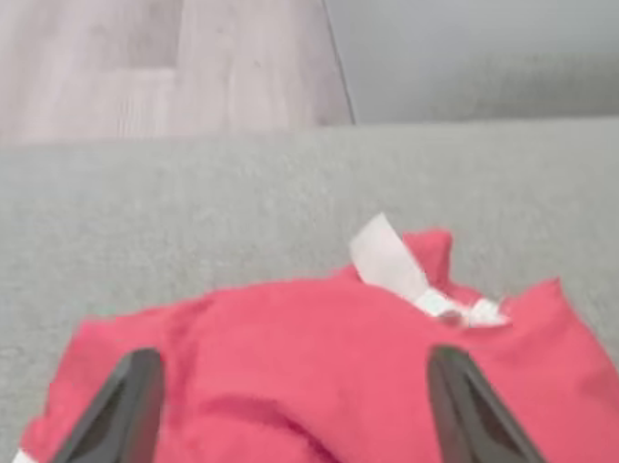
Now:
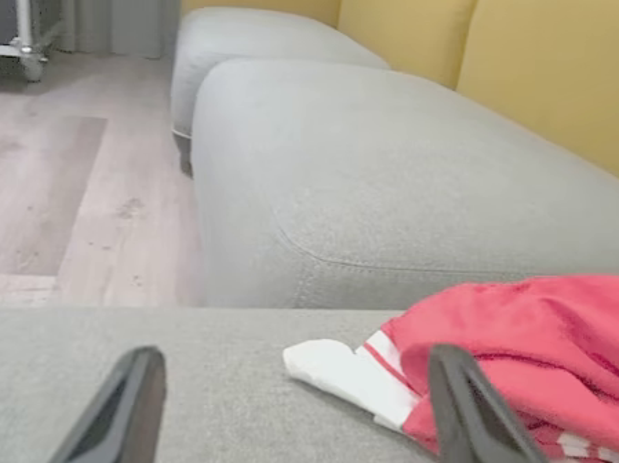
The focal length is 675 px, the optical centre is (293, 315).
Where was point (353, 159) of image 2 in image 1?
out of view
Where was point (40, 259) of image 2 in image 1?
[155, 49]
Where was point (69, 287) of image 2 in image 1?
[190, 78]
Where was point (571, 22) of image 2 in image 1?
out of view
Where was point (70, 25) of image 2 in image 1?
out of view
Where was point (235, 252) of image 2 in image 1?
[389, 40]
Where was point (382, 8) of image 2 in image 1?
out of view
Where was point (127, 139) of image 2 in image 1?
out of view
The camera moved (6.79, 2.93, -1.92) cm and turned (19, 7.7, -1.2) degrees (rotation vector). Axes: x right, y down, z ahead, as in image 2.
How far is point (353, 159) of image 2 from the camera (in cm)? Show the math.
In image 1: out of view, so can't triangulate
Depth ~ 79.9 cm
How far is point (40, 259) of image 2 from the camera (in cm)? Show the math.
In image 1: (155, 49)
Lens distortion: small
Without the rotation = (155, 49) rotated by (-19, -7.7, 1.2) degrees = (73, 277)
Parallax in x = 73 - 40 = 33 px
Pixels from centre = 73 - 293 = -220 px
Depth = (focal length * move right - pixels from centre * move ahead) / parallax = (675 * 6.79 - (-220) * (-1.92)) / 33 = (4583.25 - 422.4) / 33 = 4160.85 / 33 = 126.1 cm
